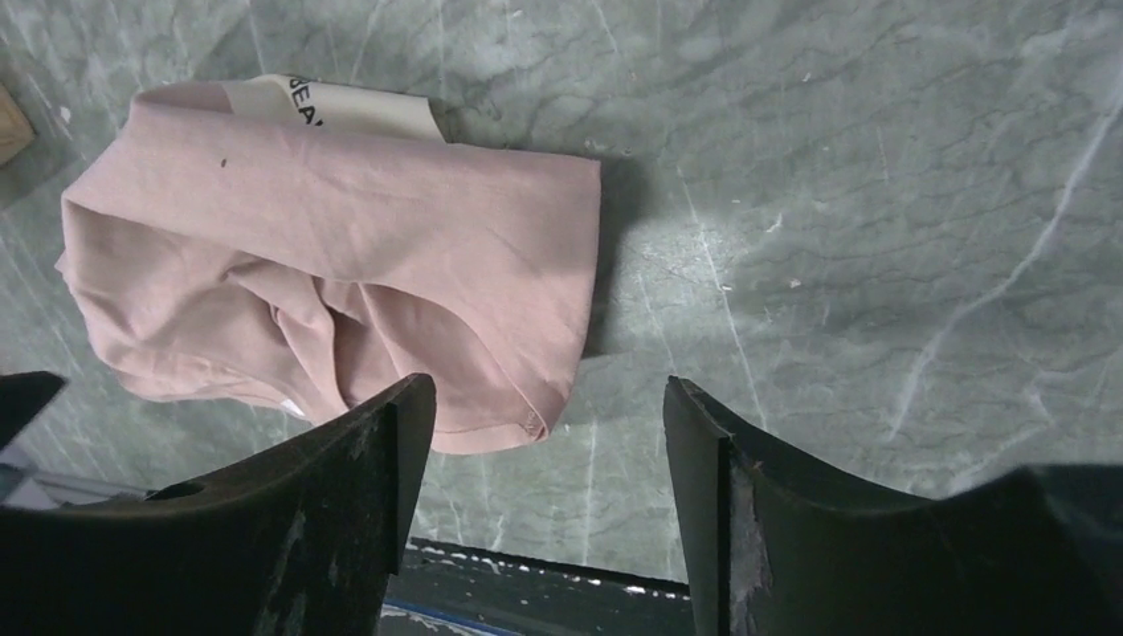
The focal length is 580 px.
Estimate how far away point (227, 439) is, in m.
0.364
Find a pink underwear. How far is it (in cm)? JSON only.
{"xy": [333, 252], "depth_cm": 16.7}
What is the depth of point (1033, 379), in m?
0.138
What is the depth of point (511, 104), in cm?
16.1
